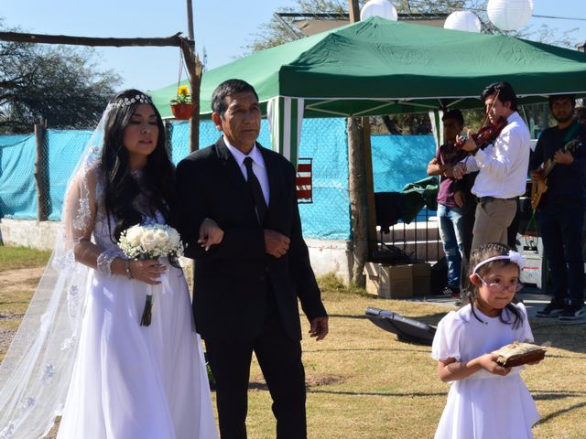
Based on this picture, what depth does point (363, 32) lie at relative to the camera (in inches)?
389

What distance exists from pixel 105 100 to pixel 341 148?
84.7 feet

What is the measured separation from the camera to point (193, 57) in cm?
761

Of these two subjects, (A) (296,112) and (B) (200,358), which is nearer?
(B) (200,358)

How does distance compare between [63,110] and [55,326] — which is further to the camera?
[63,110]

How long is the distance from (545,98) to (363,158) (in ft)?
7.57

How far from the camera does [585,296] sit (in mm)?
9977

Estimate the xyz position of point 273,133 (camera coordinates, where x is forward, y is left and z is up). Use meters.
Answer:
(8.45, 0.18, 0.79)

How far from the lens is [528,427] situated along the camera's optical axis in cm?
392

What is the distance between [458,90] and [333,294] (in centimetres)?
331

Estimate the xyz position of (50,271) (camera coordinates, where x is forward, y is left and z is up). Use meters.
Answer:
(4.71, 1.24, -0.27)

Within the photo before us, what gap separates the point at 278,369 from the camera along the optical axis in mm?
4082

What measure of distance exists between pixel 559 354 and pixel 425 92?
2.74m

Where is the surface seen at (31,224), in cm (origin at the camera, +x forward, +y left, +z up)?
(1769, 504, -10)

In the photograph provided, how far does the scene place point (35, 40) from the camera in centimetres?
748

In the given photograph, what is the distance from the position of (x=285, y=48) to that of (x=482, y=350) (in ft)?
21.2

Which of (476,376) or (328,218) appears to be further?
(328,218)

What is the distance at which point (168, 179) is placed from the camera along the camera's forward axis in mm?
4227

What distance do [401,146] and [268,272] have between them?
14977 mm

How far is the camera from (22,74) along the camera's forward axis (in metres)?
34.6

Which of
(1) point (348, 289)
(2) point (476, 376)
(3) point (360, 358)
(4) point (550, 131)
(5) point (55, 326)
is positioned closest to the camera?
(2) point (476, 376)

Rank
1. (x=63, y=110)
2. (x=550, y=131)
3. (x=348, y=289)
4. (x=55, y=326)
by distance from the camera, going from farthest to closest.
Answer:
(x=63, y=110) → (x=348, y=289) → (x=550, y=131) → (x=55, y=326)

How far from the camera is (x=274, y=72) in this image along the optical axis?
27.0ft
